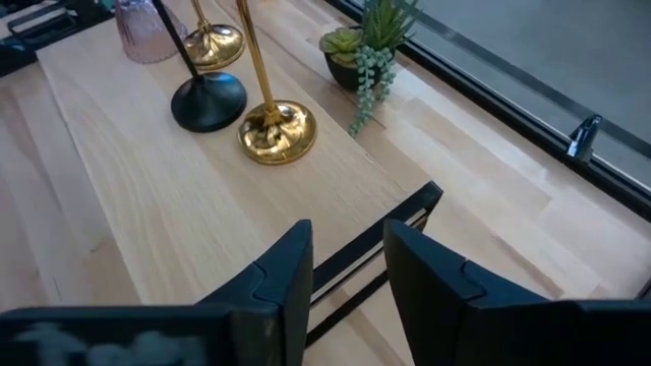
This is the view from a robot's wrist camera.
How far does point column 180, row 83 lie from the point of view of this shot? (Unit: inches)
12.7 inches, roughly.

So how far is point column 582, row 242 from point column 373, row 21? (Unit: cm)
35.7 centimeters or so.

